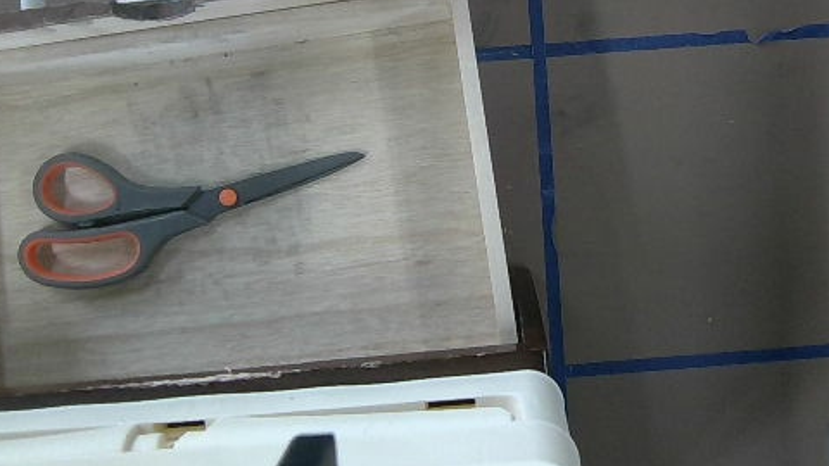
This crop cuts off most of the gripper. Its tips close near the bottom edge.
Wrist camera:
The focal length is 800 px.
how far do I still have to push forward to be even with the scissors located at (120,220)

I'd say 0.302 meters.

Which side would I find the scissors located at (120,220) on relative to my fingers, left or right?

Left.

